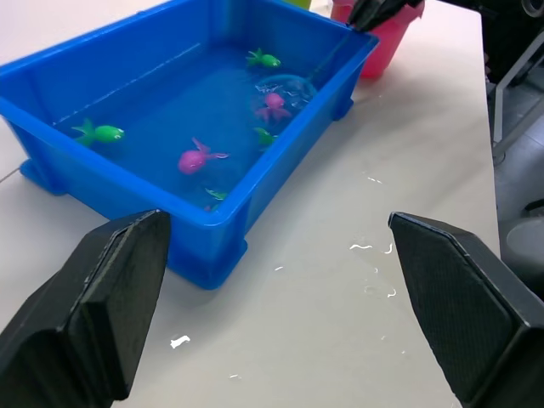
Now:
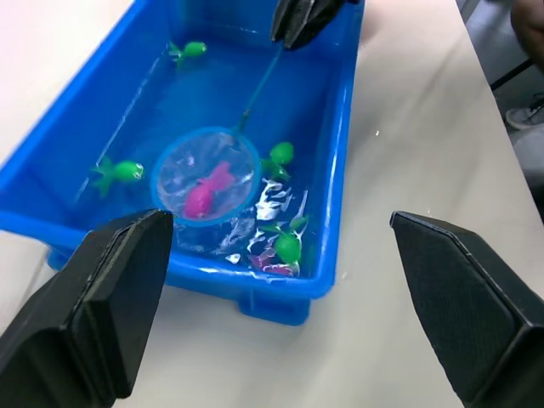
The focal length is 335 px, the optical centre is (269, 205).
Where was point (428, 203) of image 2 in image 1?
hidden
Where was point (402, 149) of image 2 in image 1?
[383, 179]
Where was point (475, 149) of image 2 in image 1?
[446, 198]
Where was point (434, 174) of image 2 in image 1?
[404, 205]
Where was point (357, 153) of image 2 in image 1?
[344, 170]
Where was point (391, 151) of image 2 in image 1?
[373, 178]
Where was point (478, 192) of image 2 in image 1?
hidden
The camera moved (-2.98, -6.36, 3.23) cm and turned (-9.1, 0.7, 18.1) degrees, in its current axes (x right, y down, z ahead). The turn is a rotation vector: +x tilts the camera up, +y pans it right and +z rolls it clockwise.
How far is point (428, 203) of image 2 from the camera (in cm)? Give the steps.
Same point in image 1: hidden, so can't triangulate
Depth ≈ 27.0 cm
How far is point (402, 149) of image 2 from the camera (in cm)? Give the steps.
Same point in image 1: (383, 179)
Lens distortion: small
With the camera's turn undone = (383, 179) rotated by (9.1, -0.7, -18.1) degrees = (360, 90)
Disparity in y = 90 − 149 = -59 px
Pixels from centre = 90 − 205 = -115 px
Depth = (focal length × move down − pixels from centre × move ahead) / disparity = (335 × (-6.36) − (-115) × 3.23) / (-59) = (-2130.6 − (-371.45)) / (-59) = -1759.15 / (-59) = 29.8 cm
